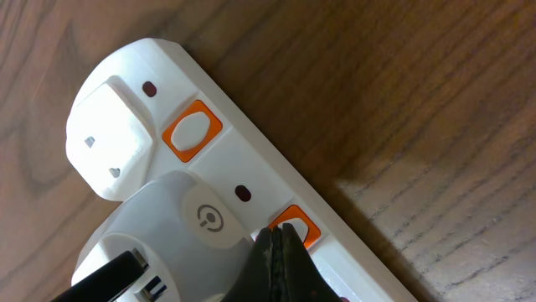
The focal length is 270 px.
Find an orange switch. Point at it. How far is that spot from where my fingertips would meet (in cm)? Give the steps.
Where the fingertips would meet: pixel (264, 249), depth: about 9.5 cm
Orange switch: pixel (196, 127), depth: about 10.3 cm
Forward = object depth - fingertip depth = 10.3 - 9.5 = 0.8 cm
Right of the fingertips: about -2.6 cm
Down from the fingertips: about -4.3 cm
Total distance = sqrt(forward^2 + right^2 + down^2) = sqrt(0.8^2 + (-2.6)^2 + (-4.3)^2) = 5.1 cm
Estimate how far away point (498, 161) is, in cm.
9.2
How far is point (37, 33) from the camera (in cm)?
15.3
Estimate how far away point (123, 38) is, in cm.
13.3
